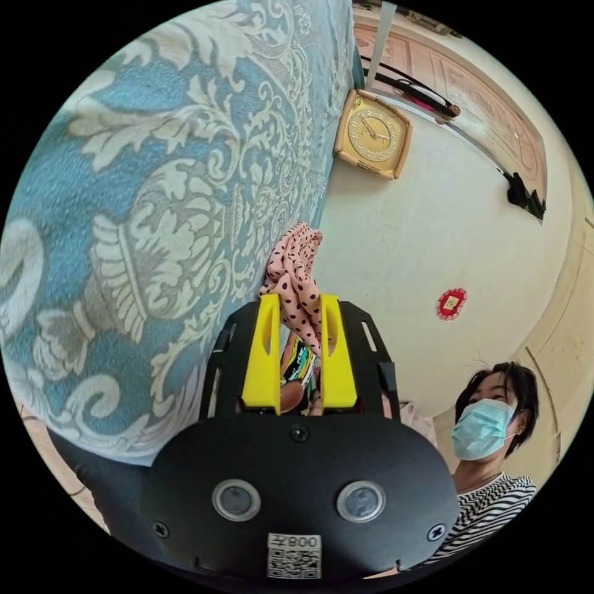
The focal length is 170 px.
(1) Can you tell how far point <446, 341> is from the camera? Measure in meters. Roughly is fine.
Solution: 1.4 m
(2) Can you tell how far point <358, 278> is from the camera? Measure in meters. Roughly is fine.
Solution: 1.3 m
(3) Can you tell how far point <352, 235> is from the camera? Measure in meters. Roughly is fine.
Solution: 1.1 m
(4) Can you tell how far point <443, 339> is from the camera? Measure in meters. Roughly is fine.
Solution: 1.4 m
